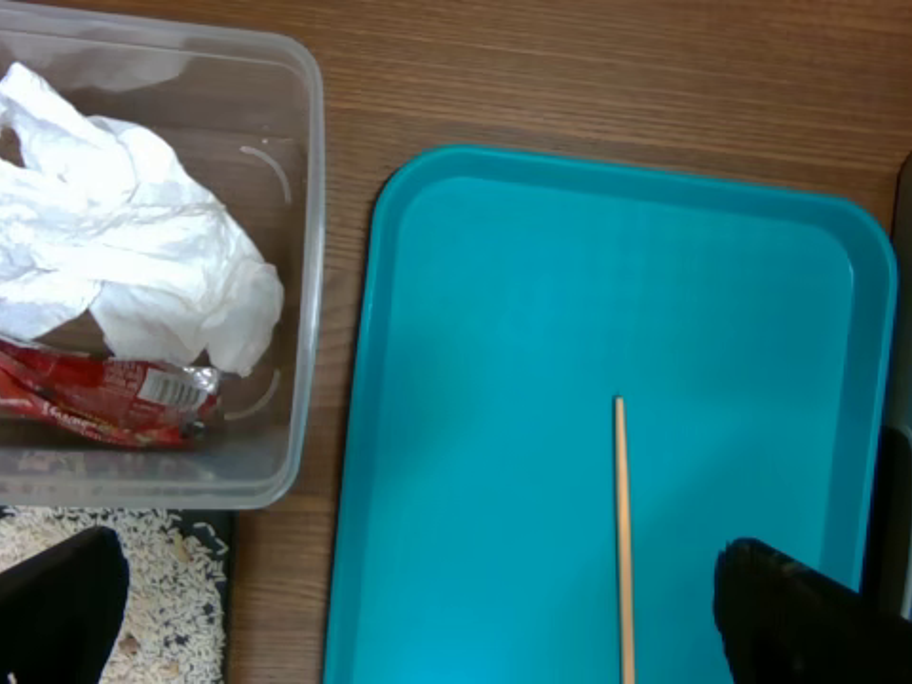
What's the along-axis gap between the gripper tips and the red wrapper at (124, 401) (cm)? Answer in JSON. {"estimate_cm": 19.2}
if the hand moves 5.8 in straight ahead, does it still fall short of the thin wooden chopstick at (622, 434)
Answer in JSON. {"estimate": true}
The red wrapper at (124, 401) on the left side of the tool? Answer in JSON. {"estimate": true}
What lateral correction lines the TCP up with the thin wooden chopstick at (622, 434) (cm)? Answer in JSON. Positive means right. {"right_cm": 11.4}
